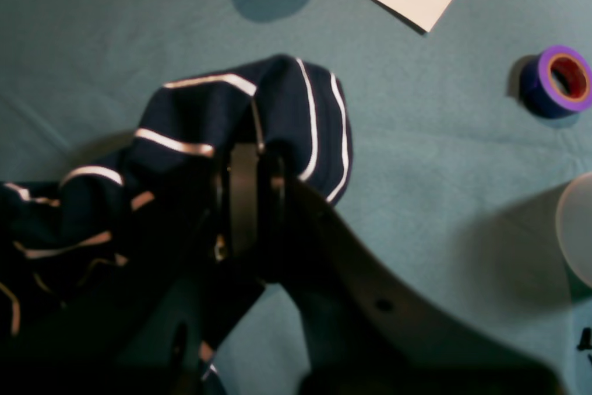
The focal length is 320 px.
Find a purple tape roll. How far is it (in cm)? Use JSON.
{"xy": [560, 67], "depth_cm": 23.4}
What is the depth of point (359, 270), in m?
0.064
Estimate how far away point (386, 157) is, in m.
0.219
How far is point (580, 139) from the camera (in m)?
0.235
